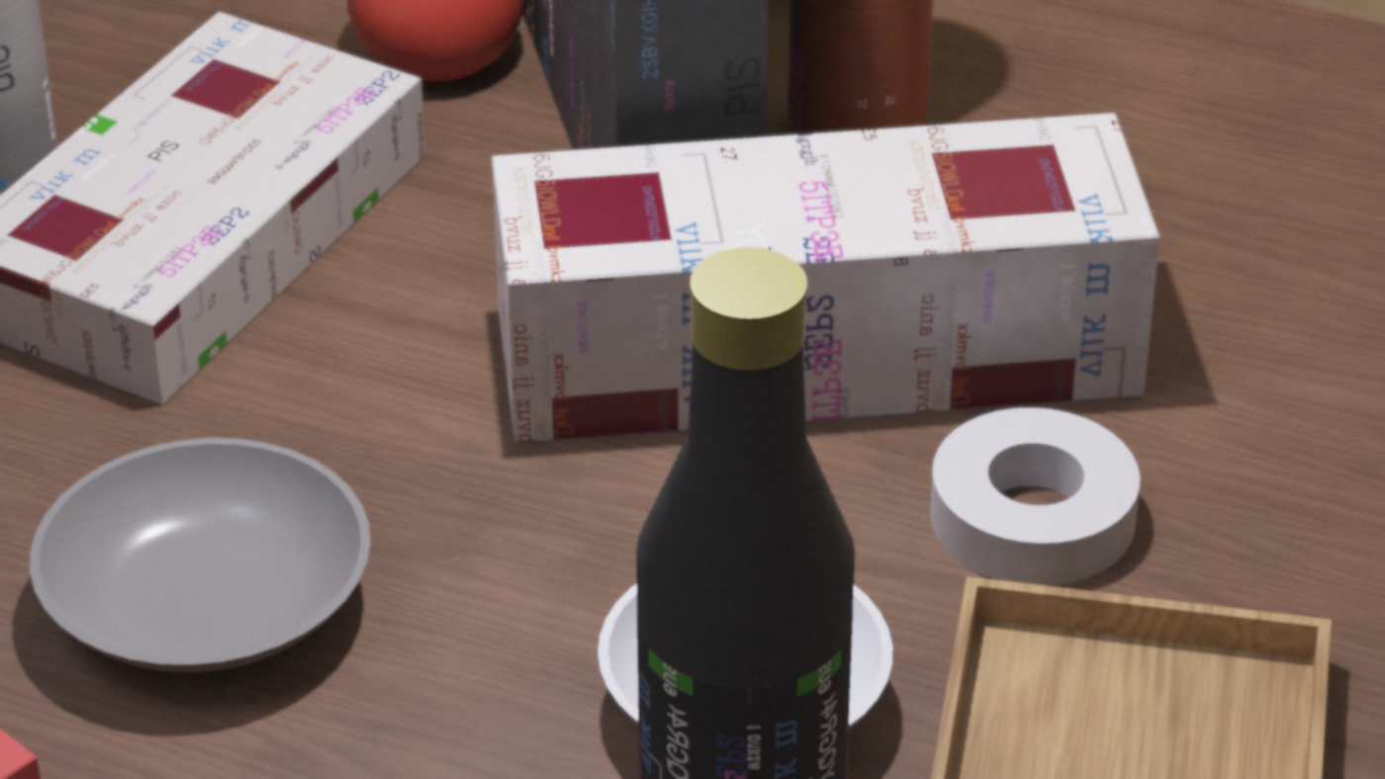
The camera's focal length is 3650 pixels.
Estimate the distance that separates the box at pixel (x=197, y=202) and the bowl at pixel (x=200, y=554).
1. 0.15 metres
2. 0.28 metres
1.
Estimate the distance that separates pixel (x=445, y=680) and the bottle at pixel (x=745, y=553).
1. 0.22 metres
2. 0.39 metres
1.
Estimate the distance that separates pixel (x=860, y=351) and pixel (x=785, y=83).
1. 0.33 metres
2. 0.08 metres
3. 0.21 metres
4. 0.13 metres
3.
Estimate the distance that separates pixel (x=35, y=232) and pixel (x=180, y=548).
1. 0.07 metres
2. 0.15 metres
2.
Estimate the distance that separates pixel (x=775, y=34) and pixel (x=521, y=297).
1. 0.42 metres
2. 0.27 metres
2.
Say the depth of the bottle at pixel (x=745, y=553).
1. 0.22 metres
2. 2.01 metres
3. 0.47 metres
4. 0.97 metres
4.
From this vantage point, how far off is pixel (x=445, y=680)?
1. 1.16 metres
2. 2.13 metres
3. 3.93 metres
1.
